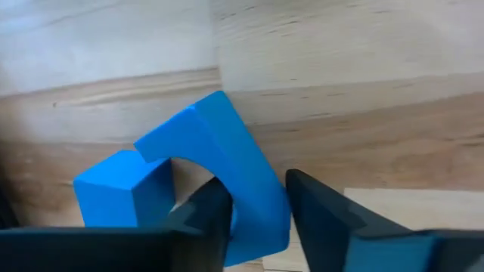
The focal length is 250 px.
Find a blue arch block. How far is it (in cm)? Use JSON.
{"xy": [204, 136], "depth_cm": 8.2}
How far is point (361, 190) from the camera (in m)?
0.099
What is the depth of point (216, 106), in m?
0.088
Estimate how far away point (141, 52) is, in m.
0.104
